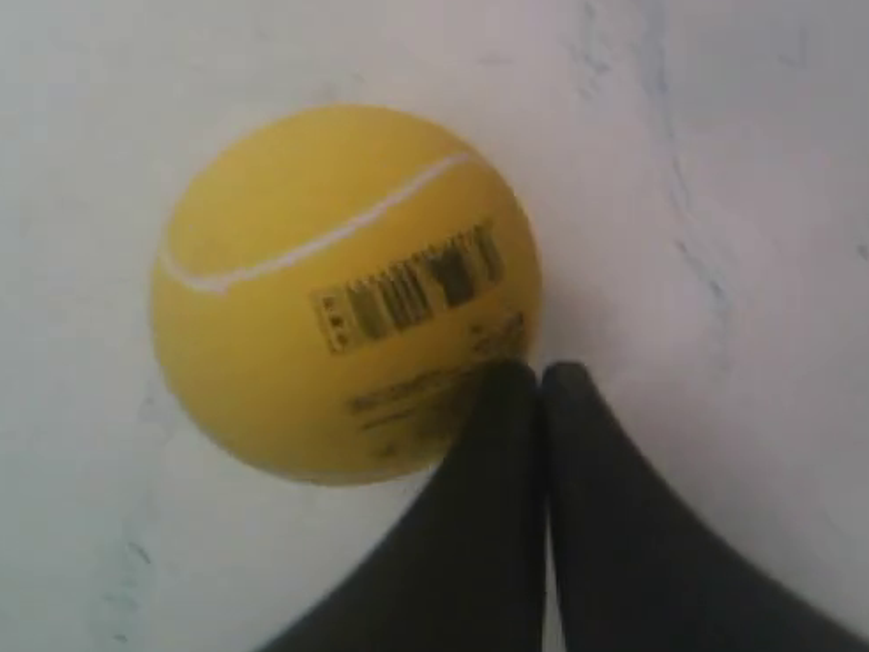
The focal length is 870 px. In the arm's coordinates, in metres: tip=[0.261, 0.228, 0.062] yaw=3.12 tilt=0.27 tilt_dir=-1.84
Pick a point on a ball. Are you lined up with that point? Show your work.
Ball: at (345, 271)
Going straight down, the gripper lands at: (499, 373)
Error right in the picture ≈ -0.025 m
Error up in the picture ≈ 0.028 m
Picture right, in the arm's axes = (cos(yaw), sin(yaw)) = (cos(3.12), sin(3.12)) = (-1.000, 0.022)
Picture up, in the arm's axes = (-sin(yaw), cos(yaw)) = (-0.022, -1.000)
Move = error right * picture right + error up * picture up = -0.025 * (-1.000, 0.022) + 0.028 * (-0.022, -1.000) = (0.024, -0.029) m
New position = tip + move = (0.261, 0.228) + (0.024, -0.029) = (0.285, 0.199) m
Length of the move = sqrt(0.024^2 + (-0.029)^2) = 0.038 m
Lined up (within 0.02 m)? 0.038 >= 0.02, so no
